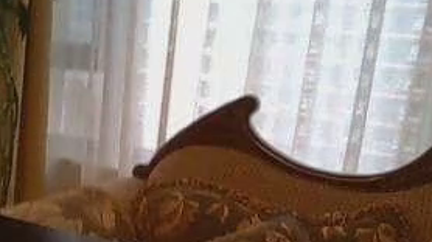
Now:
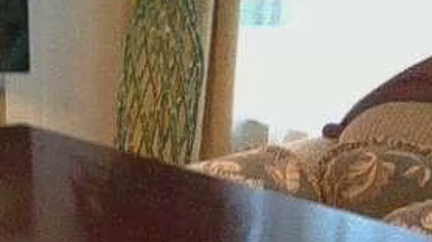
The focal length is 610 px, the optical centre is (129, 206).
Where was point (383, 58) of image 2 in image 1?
[182, 104]
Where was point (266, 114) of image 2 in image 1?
[77, 153]
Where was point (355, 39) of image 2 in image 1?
[157, 86]
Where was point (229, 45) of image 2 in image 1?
[41, 87]
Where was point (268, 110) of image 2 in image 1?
[79, 151]
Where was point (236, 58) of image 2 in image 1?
[49, 100]
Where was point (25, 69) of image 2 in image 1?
out of view
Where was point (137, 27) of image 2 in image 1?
out of view
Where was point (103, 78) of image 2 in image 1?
out of view
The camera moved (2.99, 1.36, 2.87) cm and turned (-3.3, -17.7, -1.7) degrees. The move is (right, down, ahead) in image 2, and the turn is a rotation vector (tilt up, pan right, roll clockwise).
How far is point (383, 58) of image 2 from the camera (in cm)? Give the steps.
In image 1: (182, 104)
Lens distortion: small
Corrected for the turn = (182, 104) rotated by (3.3, 17.7, 1.7) degrees = (390, 62)
Parallax in x = 390 - 383 = 7 px, too small to triangulate
Estimated depth ~ 227.5 cm
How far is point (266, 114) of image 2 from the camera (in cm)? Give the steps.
In image 1: (77, 153)
Lens distortion: small
Corrected for the turn = (77, 153) rotated by (3.3, 17.7, 1.7) degrees = (270, 117)
Parallax in x = 270 - 266 = 4 px, too small to triangulate
Estimated depth ~ 270.8 cm
